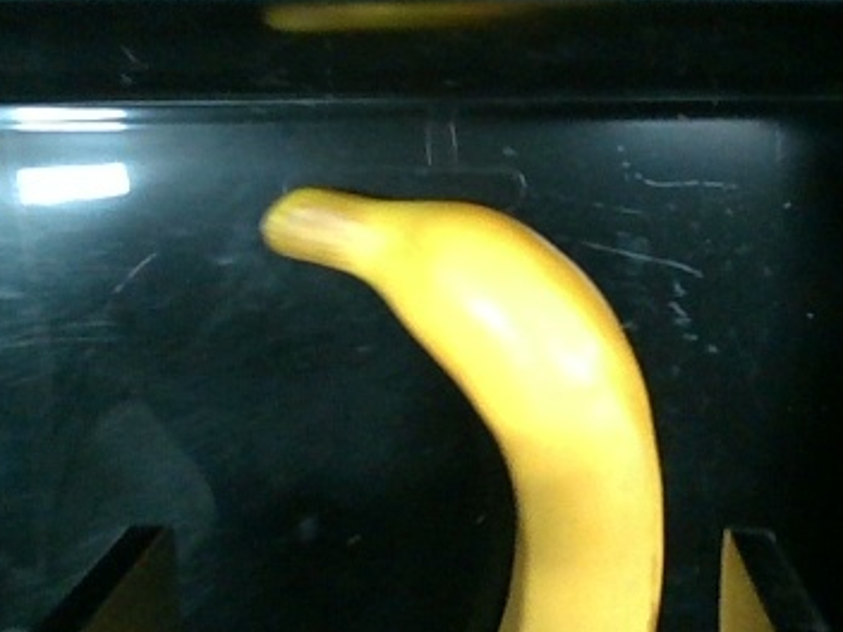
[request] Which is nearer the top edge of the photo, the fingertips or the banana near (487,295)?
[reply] The banana near (487,295) is nearer the top of the photo than the fingertips.
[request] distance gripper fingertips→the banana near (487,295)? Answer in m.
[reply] The gap is 0.061m.
